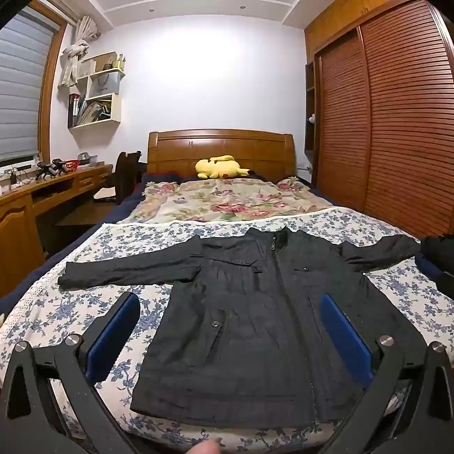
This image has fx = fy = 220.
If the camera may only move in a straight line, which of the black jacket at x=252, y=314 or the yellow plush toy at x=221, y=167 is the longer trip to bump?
the yellow plush toy
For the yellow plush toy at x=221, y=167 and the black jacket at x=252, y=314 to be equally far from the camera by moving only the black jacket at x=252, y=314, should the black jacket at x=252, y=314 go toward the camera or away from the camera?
away from the camera
